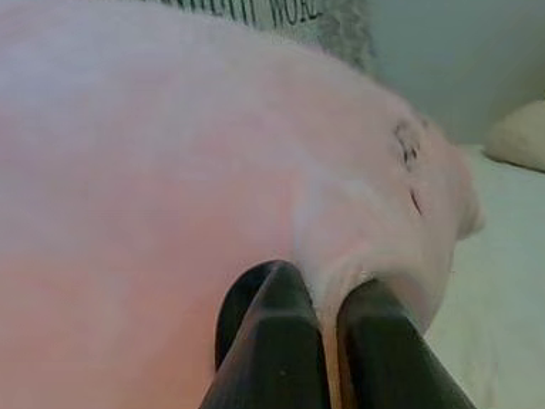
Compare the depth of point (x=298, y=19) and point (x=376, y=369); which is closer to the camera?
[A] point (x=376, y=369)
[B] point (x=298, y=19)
A
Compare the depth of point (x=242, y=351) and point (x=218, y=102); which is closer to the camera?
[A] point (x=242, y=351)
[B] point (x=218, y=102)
A
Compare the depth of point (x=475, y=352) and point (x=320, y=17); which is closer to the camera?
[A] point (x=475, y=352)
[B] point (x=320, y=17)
A
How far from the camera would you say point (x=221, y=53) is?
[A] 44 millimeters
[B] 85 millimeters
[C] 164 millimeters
C
